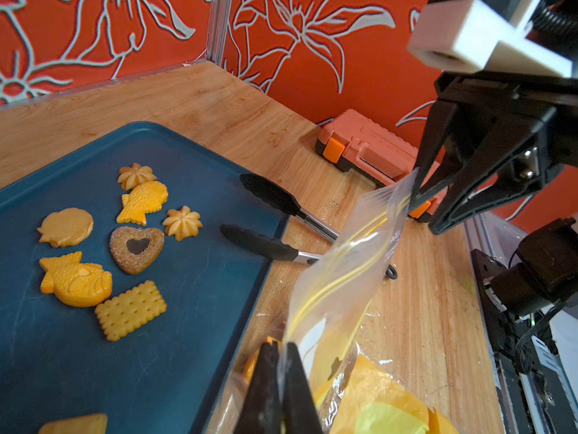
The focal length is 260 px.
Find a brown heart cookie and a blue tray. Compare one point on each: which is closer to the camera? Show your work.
Brown heart cookie: at (135, 244), depth ≈ 25.7 cm
Blue tray: at (18, 363), depth ≈ 18.1 cm
Comparison: 18.1 < 25.7
Closer: blue tray
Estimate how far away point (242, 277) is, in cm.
28.7
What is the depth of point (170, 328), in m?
0.228
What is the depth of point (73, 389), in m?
0.183
